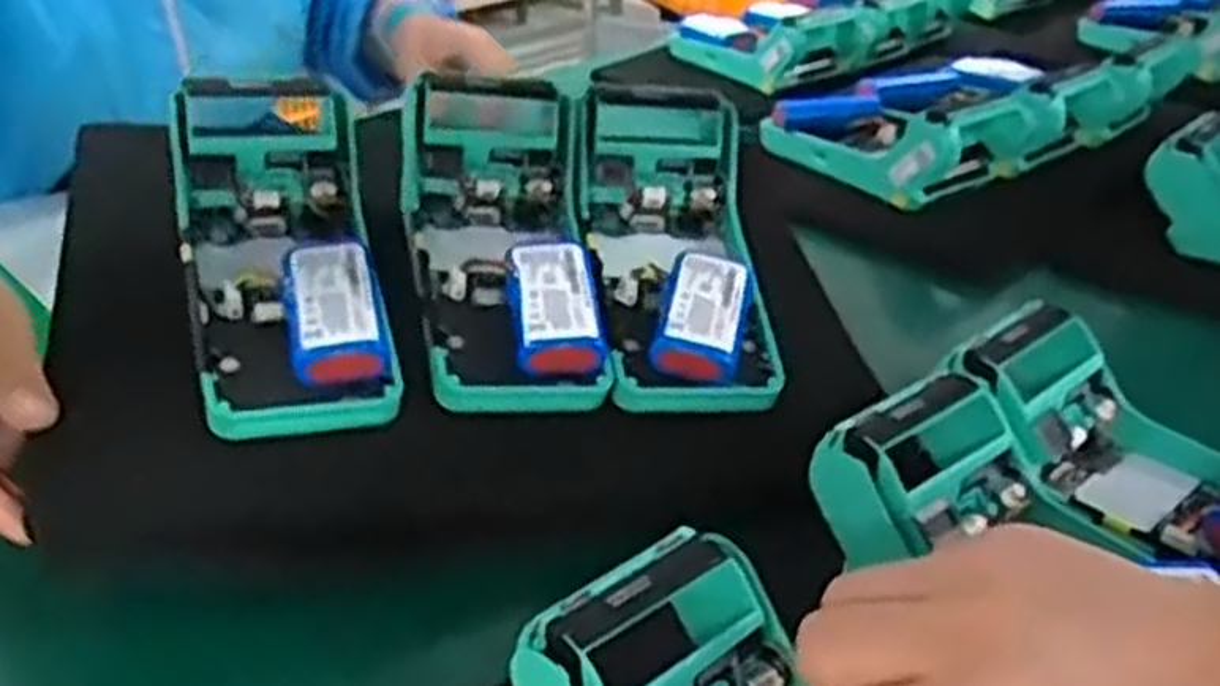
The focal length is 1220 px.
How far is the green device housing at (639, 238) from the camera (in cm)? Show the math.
Edge pixels: (645, 84), (703, 412)
True size ≈ 14.8 cm
Size in pixels = √((703 - 645)² + (412 - 84)²) = 333 px
Depth = focal length × true size / size in pixels = 1220 × 14.8 / 333 = 54.2 cm
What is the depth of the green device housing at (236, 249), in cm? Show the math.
Edge pixels: (257, 78), (308, 435)
True size ≈ 14.8 cm
Size in pixels = √((308 - 257)² + (435 - 78)²) = 361 px
Depth = focal length × true size / size in pixels = 1220 × 14.8 / 361 = 50.0 cm
